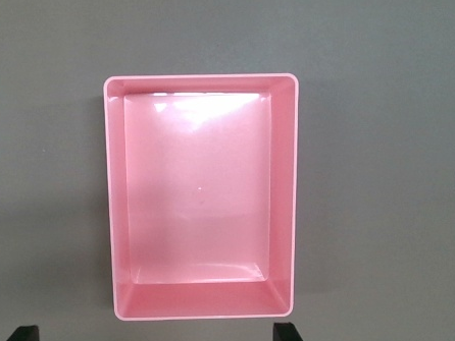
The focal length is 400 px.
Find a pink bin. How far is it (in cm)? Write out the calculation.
Position in the image: (117, 206)
Edges: (200, 75), (205, 318)
Size in pixels = sqrt((205 - 200)^2 + (318 - 75)^2) = 243 px
Real size: about 32.1 cm
Depth = focal length * real size / size in pixels = 400 * 32.1 / 243 = 52.8 cm
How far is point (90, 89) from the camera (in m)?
0.579
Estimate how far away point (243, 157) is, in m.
0.597
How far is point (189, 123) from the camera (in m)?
0.589
